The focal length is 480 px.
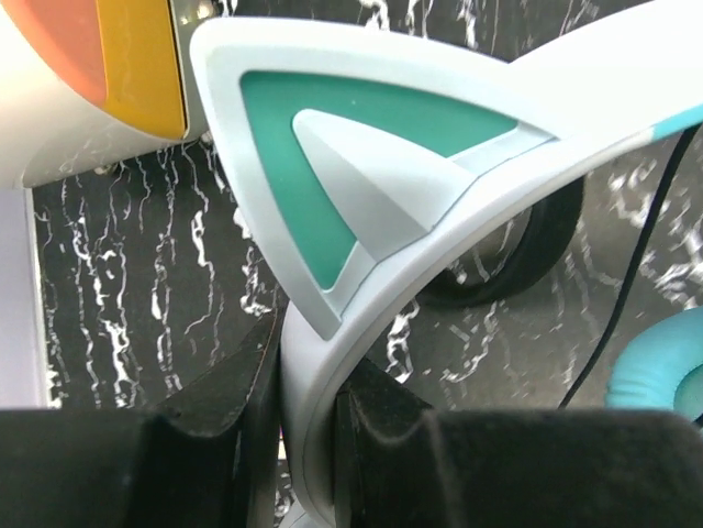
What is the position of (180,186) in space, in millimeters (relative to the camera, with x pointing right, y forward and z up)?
(-167, 450, 75)

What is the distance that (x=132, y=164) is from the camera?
463 mm

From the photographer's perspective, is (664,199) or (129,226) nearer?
(664,199)

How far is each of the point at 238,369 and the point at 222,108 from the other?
0.051 meters

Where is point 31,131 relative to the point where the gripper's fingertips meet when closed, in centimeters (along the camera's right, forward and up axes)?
(-18.2, 12.7, 10.1)

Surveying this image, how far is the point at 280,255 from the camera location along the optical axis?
8.2cm

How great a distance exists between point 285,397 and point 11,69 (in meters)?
0.251

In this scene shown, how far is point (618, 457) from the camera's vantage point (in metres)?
0.034

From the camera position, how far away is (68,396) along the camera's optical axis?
482 mm

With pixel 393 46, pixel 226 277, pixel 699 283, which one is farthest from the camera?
pixel 226 277

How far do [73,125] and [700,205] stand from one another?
0.425m

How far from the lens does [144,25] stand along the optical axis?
310 millimetres

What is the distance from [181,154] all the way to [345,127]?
0.418 metres

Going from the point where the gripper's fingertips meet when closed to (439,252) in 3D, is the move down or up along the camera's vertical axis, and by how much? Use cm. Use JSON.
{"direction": "up", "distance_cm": 2.1}

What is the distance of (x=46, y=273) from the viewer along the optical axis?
0.489 meters

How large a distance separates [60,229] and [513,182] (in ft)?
1.746

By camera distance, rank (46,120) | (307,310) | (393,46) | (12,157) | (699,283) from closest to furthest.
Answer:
(393,46)
(307,310)
(46,120)
(12,157)
(699,283)

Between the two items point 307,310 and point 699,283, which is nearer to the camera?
point 307,310

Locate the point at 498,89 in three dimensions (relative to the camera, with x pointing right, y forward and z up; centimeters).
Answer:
(2.1, 7.0, 2.5)

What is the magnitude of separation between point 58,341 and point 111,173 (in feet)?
0.628

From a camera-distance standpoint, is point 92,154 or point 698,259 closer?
point 92,154

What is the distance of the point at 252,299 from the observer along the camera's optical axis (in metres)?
0.433

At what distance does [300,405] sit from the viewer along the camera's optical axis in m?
0.094

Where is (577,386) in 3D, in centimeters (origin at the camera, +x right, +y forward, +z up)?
(17.0, 37.1, -9.3)

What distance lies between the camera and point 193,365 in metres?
0.447

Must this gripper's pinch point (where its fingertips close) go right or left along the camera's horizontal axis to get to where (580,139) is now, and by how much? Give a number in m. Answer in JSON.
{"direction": "right", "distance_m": 0.047}

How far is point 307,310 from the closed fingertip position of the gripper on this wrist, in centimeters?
6.2
